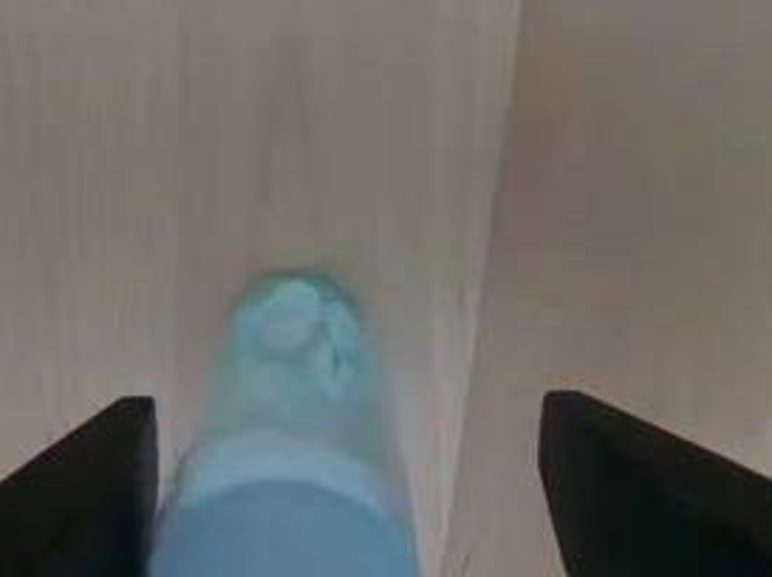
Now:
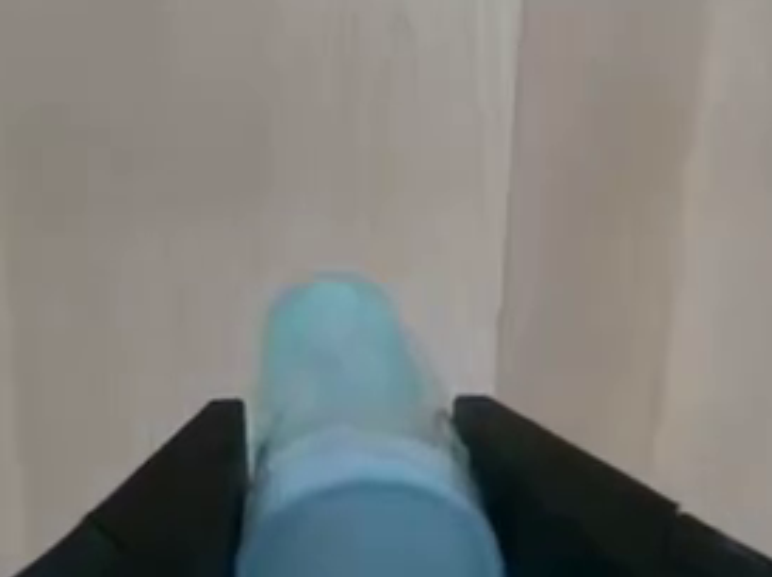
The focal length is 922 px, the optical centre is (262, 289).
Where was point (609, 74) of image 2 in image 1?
[661, 192]
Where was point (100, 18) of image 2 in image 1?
out of view
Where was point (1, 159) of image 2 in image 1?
out of view
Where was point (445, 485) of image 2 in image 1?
moved
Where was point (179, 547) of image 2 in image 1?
on the gripper
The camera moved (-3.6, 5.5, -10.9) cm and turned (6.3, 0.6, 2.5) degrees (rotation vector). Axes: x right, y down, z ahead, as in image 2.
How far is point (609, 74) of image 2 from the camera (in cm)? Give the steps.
Same point in image 1: (661, 192)
Lens distortion: small
Corrected for the turn = (661, 192) rotated by (-6.3, -0.6, -2.5) degrees = (645, 277)
Shift in y = 277 − 74 = 203 px
Pixels from centre = 277 − 289 = -12 px
Depth = (focal length × move down − pixels from centre × move ahead) ÷ shift = (922 × 5.5 − (-12) × (-10.9)) ÷ 203 = (5071 − 130.8) ÷ 203 = 4940.2 ÷ 203 = 24.3 cm
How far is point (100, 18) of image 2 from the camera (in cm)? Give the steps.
Same point in image 1: out of view, so can't triangulate
Depth by eye ≈ 24.7 cm
